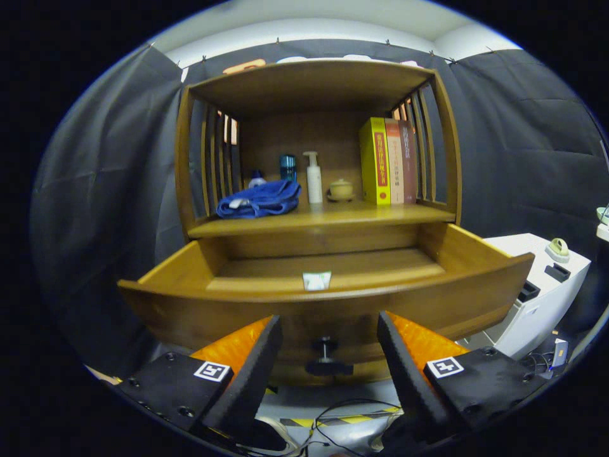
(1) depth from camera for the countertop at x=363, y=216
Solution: 15.2 in
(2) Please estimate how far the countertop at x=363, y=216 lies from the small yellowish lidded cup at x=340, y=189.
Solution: 9.8 in
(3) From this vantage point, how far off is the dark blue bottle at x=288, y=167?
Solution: 24.9 in
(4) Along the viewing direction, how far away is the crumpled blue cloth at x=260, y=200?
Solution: 18.2 in
